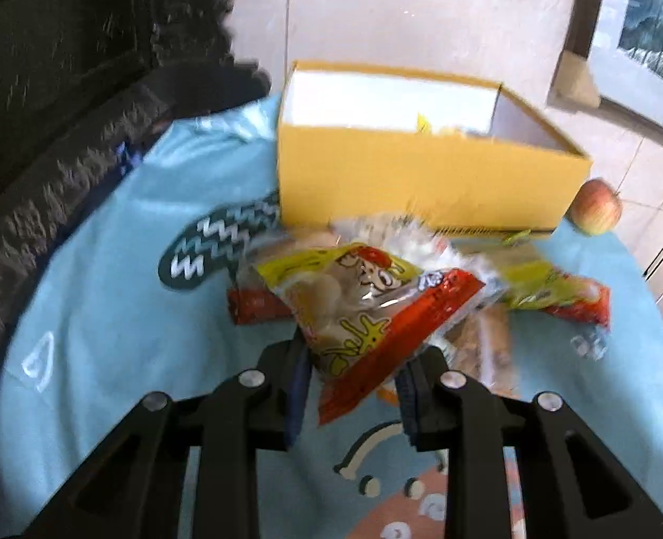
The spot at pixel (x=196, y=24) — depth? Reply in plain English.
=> Seen from the camera, the spot at pixel (x=196, y=24) lies at a depth of 327 mm.
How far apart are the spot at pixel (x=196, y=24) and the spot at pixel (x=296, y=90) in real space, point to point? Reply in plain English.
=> As the crow flies, the spot at pixel (x=196, y=24) to the spot at pixel (x=296, y=90) is 182 mm.
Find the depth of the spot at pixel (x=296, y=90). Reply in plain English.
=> The camera sees the spot at pixel (x=296, y=90) at a depth of 403 mm.
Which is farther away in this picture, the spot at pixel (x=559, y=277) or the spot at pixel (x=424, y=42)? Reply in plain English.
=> Of the spot at pixel (x=559, y=277) and the spot at pixel (x=424, y=42), the more remote from the camera is the spot at pixel (x=424, y=42).
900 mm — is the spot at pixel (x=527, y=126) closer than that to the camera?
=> yes
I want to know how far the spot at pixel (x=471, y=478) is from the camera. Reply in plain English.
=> The camera sees the spot at pixel (x=471, y=478) at a depth of 47 mm.
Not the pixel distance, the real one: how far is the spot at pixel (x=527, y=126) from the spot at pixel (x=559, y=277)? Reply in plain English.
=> The actual distance between the spot at pixel (x=527, y=126) and the spot at pixel (x=559, y=277) is close to 221 mm.
